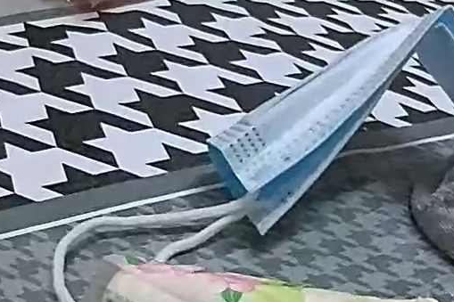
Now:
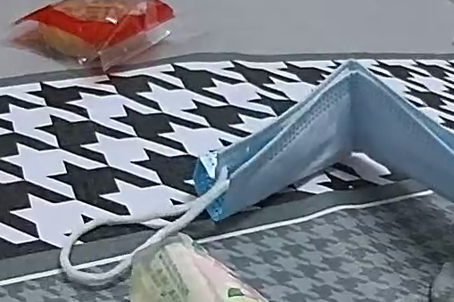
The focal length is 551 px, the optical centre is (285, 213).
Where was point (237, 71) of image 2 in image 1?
[239, 5]
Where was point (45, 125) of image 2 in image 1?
[27, 67]
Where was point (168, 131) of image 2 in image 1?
[161, 69]
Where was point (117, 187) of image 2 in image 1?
[103, 132]
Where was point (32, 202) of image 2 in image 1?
[9, 152]
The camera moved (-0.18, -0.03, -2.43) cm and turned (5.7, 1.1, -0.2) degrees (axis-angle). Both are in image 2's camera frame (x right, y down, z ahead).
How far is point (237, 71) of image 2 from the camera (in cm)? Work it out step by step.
In image 1: (239, 5)
Lens distortion: too large to triangulate
Depth ≈ 30.6 cm
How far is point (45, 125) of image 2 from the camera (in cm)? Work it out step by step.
In image 1: (27, 67)
Lens distortion: too large to triangulate
Depth ≈ 23.1 cm
